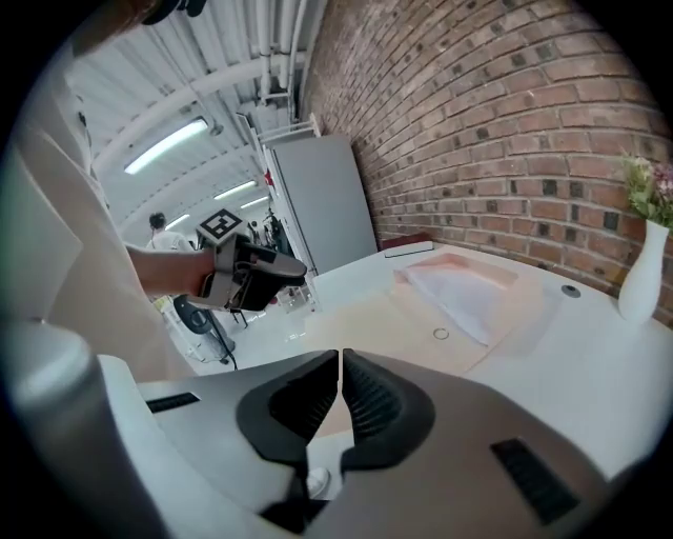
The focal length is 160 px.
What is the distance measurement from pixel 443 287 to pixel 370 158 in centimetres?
100.1

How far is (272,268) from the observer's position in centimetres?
25.1

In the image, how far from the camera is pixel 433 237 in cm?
74.6

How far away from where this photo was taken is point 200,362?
157.3 cm

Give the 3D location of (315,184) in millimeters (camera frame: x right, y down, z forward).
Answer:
(-137, -579, 1003)

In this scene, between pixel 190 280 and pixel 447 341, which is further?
pixel 447 341

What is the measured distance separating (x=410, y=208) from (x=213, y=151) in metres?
3.79

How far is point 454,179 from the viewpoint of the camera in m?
0.51

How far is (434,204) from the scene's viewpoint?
0.66m

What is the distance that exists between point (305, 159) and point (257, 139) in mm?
870

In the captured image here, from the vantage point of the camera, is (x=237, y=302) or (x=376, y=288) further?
(x=376, y=288)

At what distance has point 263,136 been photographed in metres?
1.26

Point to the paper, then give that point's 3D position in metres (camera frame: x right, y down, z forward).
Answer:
(463, 290), at (0.339, 0.054, 0.359)

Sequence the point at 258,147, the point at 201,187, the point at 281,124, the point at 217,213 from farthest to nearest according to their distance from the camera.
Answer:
the point at 201,187 → the point at 281,124 → the point at 258,147 → the point at 217,213

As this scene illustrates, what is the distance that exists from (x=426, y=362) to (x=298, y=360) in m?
0.26

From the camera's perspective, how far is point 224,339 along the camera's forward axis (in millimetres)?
1601

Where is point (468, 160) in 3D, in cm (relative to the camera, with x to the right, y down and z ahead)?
(48.0, -39.8, 41.2)

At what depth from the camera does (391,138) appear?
70.6cm
